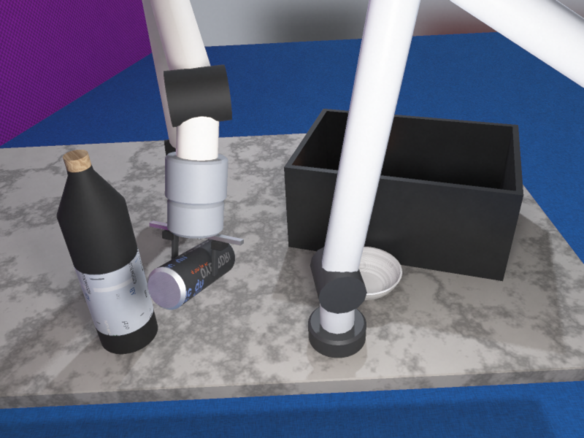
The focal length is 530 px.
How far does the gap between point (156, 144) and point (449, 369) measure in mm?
949

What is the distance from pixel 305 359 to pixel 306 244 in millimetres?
261

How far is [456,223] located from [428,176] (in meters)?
0.264

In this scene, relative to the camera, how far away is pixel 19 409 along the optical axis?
176.3cm

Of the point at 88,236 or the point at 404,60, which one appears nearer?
the point at 404,60

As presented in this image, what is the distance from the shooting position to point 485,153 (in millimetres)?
1036

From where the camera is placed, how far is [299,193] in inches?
36.08

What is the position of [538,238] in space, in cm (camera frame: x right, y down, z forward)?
(45.8, 3.6, 98.2)

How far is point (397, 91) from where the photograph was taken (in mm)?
572

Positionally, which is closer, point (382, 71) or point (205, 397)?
point (382, 71)

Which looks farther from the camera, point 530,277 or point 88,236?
point 530,277

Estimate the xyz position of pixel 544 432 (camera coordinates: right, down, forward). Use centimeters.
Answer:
(77.2, 65.3, 161.5)

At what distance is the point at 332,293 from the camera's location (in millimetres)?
700

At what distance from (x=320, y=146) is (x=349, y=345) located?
46.3 cm

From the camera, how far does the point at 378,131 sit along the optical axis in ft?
1.930

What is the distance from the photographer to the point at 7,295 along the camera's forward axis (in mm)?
912

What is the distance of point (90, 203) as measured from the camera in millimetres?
659

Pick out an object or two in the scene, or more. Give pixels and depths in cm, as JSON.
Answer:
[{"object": "can", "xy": [187, 275], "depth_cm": 61.6}, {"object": "bottle", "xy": [106, 257], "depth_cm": 69.2}]
